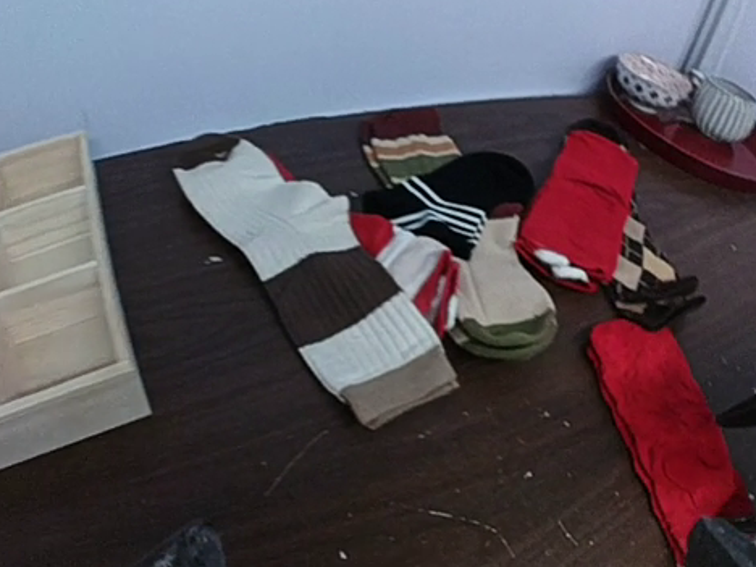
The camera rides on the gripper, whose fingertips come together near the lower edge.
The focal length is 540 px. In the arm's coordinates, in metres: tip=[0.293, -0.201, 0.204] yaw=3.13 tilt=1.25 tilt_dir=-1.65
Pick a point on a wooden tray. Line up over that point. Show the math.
Wooden tray: at (91, 393)
Spot straight below the gripper: below the image
Error right in the image: about -0.173 m
Error up in the image: about 0.101 m
Image right, in the arm's axes = (cos(yaw), sin(yaw)) = (cos(3.13), sin(3.13)) = (-1.000, 0.012)
Image up, in the arm's axes = (-sin(yaw), cos(yaw)) = (-0.012, -1.000)
Move = error right * image right + error up * image up = -0.173 * (-1.000, 0.012) + 0.101 * (-0.012, -1.000) = (0.172, -0.103) m
Goal = tip + move = (0.293, -0.201) + (0.172, -0.103) = (0.465, -0.304) m
Length of the move = sqrt(0.172^2 + (-0.103)^2) = 0.200 m
Lined up before moving (within 0.02 m)? 0.200 >= 0.02, so no
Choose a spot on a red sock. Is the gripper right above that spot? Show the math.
Red sock: at (669, 428)
Spot straight below the gripper: below the image
Error right in the image: about 0.187 m
Error up in the image: about 0.153 m
Image right, in the arm's axes = (cos(yaw), sin(yaw)) = (cos(3.13), sin(3.13)) = (-1.000, 0.012)
Image up, in the arm's axes = (-sin(yaw), cos(yaw)) = (-0.012, -1.000)
Move = error right * image right + error up * image up = 0.187 * (-1.000, 0.012) + 0.153 * (-0.012, -1.000) = (-0.189, -0.151) m
Goal = tip + move = (0.293, -0.201) + (-0.189, -0.151) = (0.104, -0.352) m
Length of the move = sqrt((-0.189)^2 + (-0.151)^2) = 0.242 m
Lined up (within 0.02 m)? 0.242 >= 0.02, so no
